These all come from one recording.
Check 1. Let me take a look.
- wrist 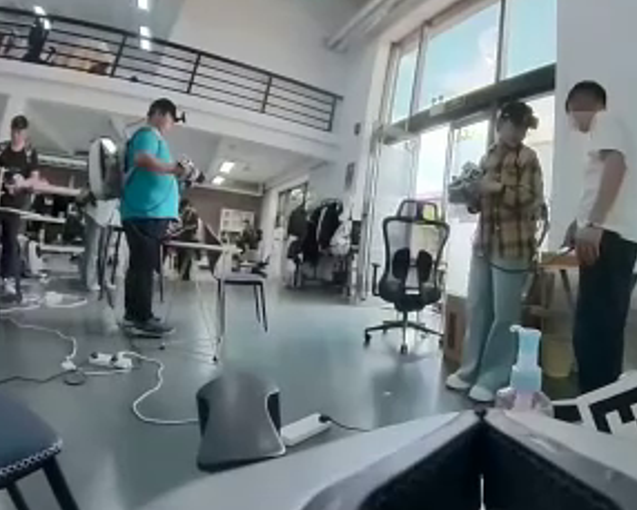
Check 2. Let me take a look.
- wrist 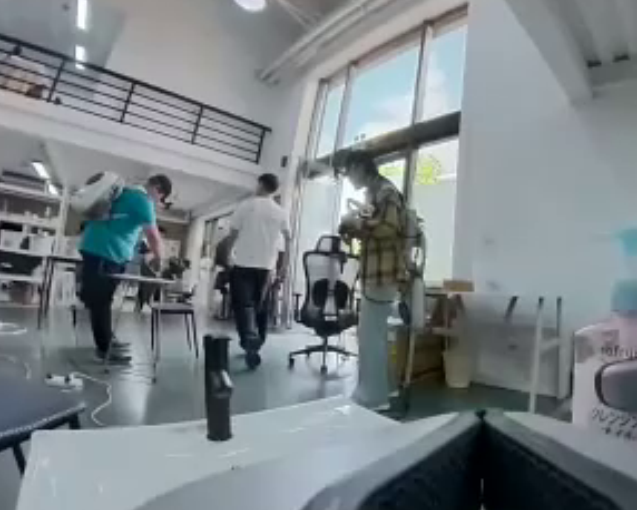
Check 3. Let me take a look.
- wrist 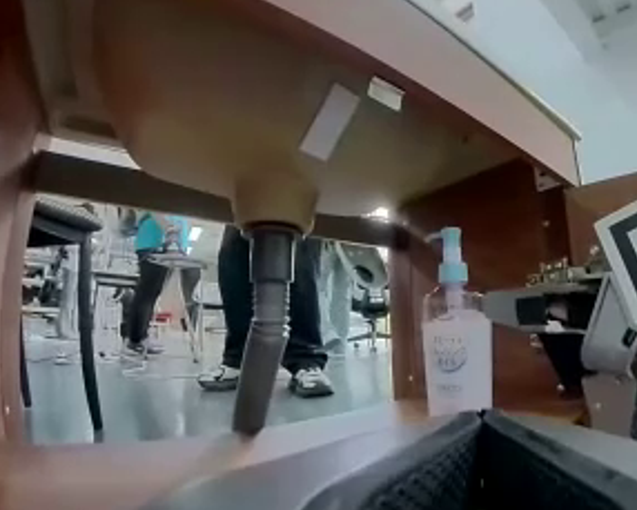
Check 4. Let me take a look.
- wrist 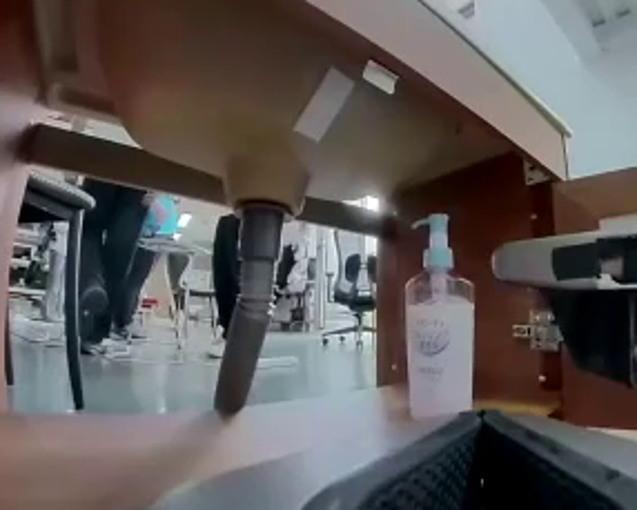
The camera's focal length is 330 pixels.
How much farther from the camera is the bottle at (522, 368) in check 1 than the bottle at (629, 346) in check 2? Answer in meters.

0.11m

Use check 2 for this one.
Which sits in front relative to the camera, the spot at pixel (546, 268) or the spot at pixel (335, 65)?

the spot at pixel (546, 268)

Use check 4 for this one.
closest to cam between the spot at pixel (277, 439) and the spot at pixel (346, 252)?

the spot at pixel (277, 439)

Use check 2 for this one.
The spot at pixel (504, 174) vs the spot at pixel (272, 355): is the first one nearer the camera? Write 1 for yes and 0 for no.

1

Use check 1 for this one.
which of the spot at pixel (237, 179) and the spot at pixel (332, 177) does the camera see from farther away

the spot at pixel (237, 179)

